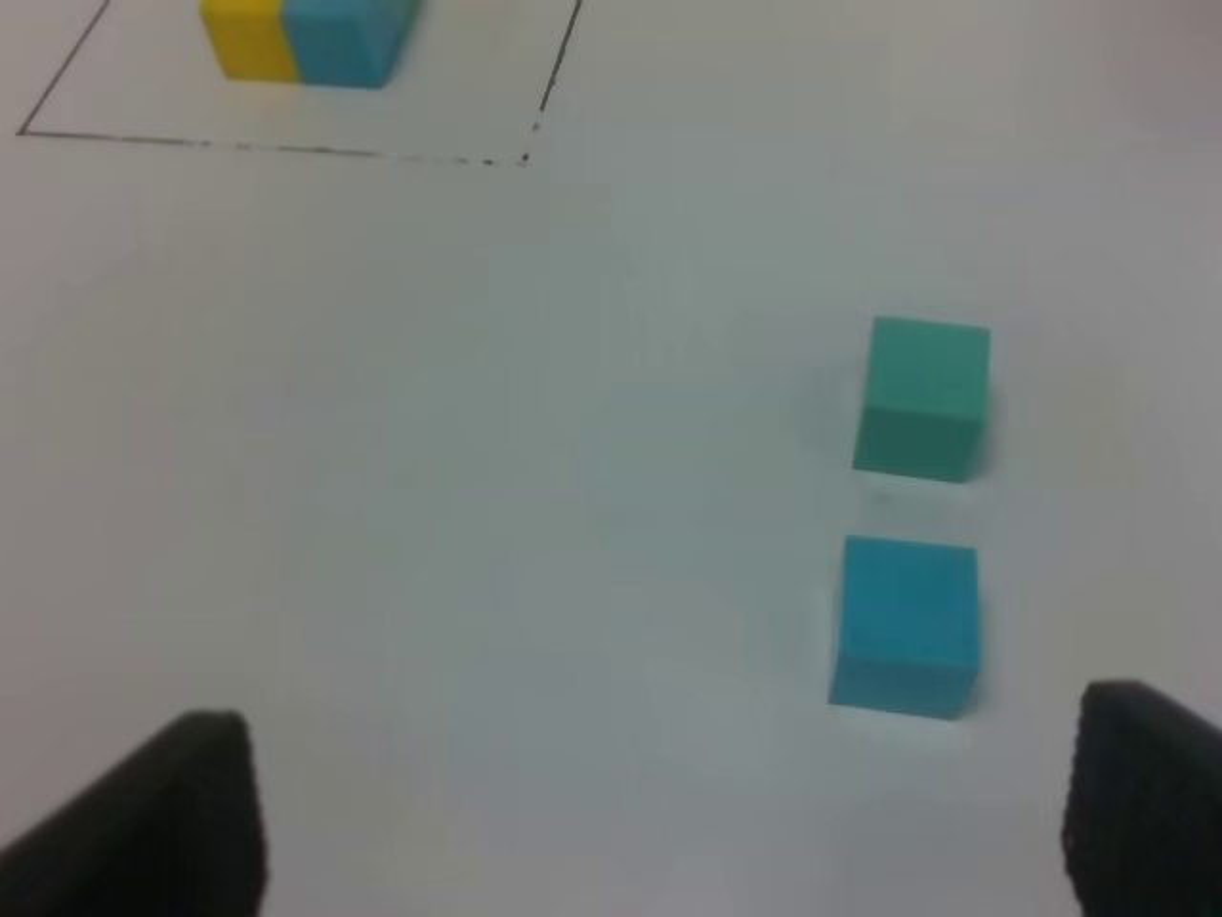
Give the depth of the blue cube at pixel (x=907, y=625) relative to the camera.
A. 339mm
B. 991mm
C. 580mm
A
What's the teal-green cube at pixel (x=923, y=398)'s width?
A. 28mm
B. 39mm
B
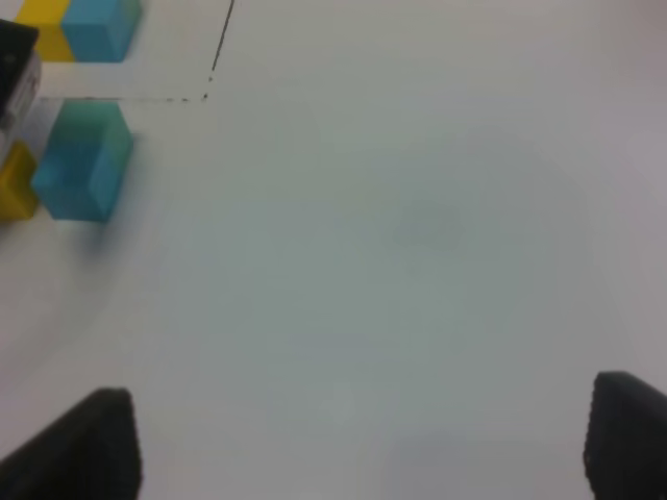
Give the depth of the template at pixel (x=92, y=23) relative to the camera.
A. 833mm
B. 509mm
B
